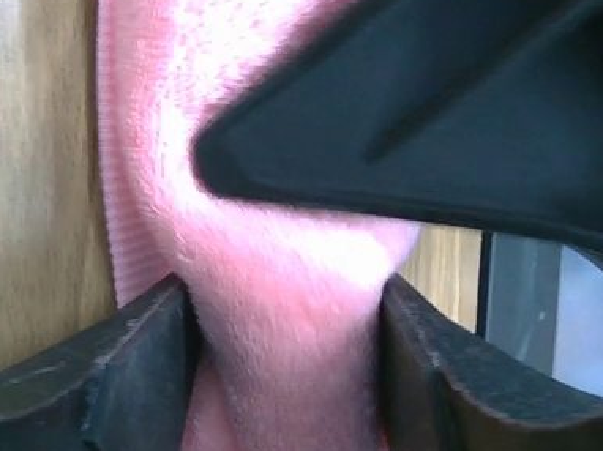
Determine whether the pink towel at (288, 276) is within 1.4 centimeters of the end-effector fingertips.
no
